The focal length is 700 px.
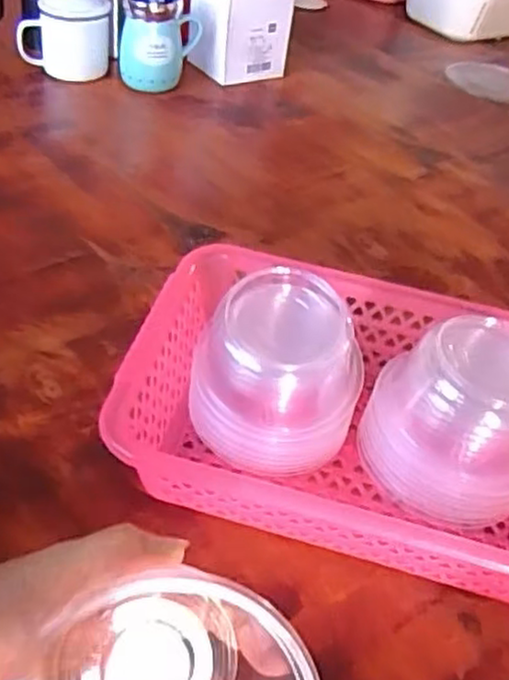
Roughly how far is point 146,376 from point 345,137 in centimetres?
55.2

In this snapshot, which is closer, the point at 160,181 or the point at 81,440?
the point at 81,440

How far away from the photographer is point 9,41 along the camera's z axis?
0.945 metres

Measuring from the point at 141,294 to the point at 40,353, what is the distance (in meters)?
0.105

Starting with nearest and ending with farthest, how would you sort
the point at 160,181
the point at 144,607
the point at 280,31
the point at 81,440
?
the point at 144,607 < the point at 81,440 < the point at 160,181 < the point at 280,31

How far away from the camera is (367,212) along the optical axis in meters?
0.775

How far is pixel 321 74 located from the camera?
1046 mm

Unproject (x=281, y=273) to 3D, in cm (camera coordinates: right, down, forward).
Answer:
(1.8, -4.6, 47.3)

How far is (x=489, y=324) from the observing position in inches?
18.79

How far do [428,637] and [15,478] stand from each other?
27.1cm

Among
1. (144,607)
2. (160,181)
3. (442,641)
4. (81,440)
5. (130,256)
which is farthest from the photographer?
(160,181)

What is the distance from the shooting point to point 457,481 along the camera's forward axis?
462 mm

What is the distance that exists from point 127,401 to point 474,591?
235 millimetres

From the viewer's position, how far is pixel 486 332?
47.6 centimetres

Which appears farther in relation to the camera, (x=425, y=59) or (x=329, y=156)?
(x=425, y=59)

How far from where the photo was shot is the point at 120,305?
1.974ft

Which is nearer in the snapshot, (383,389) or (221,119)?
(383,389)

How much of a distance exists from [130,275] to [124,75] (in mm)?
418

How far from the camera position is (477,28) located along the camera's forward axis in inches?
49.85

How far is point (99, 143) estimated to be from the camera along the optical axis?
81.3 centimetres

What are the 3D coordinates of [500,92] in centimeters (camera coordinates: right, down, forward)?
(39.4, -39.9, 110.5)

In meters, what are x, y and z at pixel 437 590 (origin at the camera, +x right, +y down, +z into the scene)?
(0.110, 0.148, 0.450)

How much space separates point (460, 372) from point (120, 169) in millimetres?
480
